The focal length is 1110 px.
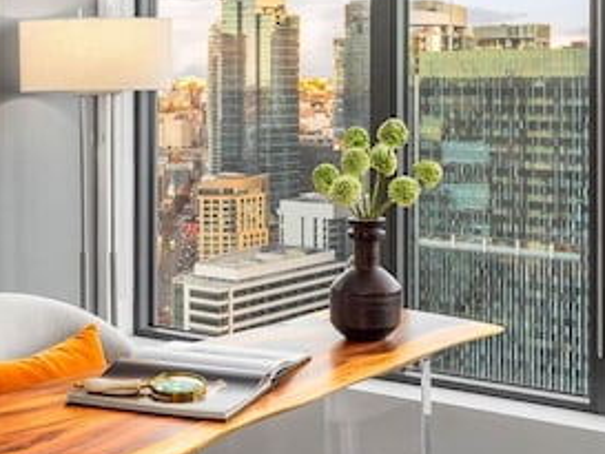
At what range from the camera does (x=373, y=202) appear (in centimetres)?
245

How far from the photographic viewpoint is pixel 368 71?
10.8 ft

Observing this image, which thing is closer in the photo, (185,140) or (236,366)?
(236,366)

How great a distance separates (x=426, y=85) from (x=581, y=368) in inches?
35.5

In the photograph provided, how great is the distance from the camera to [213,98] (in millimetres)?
3652

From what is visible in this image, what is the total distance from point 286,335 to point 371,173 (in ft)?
3.27

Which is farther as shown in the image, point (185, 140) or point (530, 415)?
point (185, 140)

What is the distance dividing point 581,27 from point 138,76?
1.23 m

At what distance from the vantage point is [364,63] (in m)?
3.30

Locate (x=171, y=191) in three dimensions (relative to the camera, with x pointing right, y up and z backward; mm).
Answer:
(-446, 122, -3787)

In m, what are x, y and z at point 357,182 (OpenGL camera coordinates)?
(0.12, 0.10, -2.39)

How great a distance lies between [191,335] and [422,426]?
1342 mm

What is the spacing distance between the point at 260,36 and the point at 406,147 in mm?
658

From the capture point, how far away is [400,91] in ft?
10.6

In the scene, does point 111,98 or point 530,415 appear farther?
point 111,98

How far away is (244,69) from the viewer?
358 cm

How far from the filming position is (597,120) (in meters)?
2.85

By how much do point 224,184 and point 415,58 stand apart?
82 cm

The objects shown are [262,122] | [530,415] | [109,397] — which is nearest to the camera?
[109,397]

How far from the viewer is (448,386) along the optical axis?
3172mm

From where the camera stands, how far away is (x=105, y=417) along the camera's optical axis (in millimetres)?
1887

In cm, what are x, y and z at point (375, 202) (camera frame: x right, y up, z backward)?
(16, 5, -245)

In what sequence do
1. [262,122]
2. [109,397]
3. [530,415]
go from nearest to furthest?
1. [109,397]
2. [530,415]
3. [262,122]
